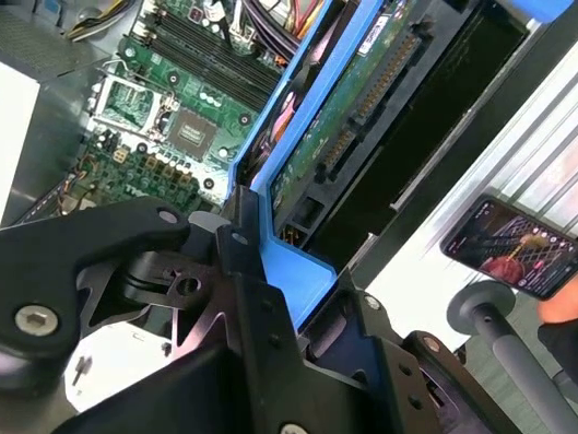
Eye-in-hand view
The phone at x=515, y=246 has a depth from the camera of 0.480 m.
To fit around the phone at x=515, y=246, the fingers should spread 0.080 m.
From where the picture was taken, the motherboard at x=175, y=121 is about 0.411 m away.
